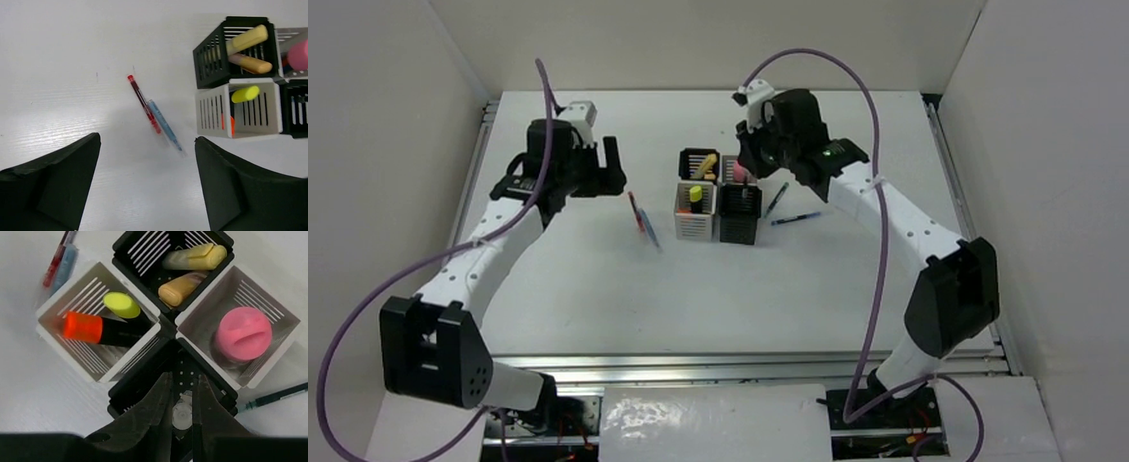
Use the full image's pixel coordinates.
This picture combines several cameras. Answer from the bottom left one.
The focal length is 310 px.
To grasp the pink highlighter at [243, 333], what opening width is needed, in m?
Around 0.041 metres across.
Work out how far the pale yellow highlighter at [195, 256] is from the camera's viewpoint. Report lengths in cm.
Roughly 28.3 centimetres from the viewpoint.
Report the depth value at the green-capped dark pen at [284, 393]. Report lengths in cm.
It's about 34.9 centimetres away.
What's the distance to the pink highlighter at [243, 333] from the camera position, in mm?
Roughly 227 millimetres from the viewpoint.
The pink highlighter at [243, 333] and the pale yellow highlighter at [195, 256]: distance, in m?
Approximately 0.098 metres.
